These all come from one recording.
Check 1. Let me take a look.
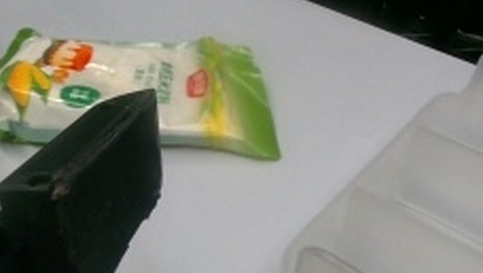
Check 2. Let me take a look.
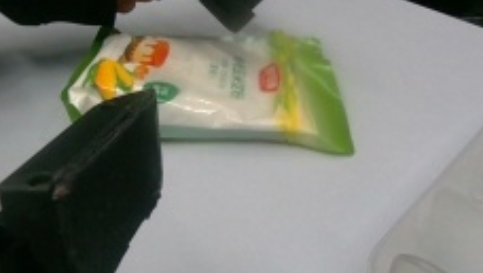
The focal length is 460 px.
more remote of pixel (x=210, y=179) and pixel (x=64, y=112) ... pixel (x=64, y=112)
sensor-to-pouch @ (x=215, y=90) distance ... 13.9 inches
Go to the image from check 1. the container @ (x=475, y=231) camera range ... 10.9 inches
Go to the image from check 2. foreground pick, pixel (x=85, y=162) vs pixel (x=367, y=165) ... pixel (x=85, y=162)
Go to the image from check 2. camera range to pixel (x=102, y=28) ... 17.0 inches
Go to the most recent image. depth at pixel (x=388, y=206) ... 11.5 inches
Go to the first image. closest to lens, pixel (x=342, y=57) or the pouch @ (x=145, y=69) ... the pouch @ (x=145, y=69)
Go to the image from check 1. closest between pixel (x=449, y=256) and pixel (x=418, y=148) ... pixel (x=449, y=256)
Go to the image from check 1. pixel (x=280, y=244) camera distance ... 10.9 inches
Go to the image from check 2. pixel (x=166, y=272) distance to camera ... 10.4 inches
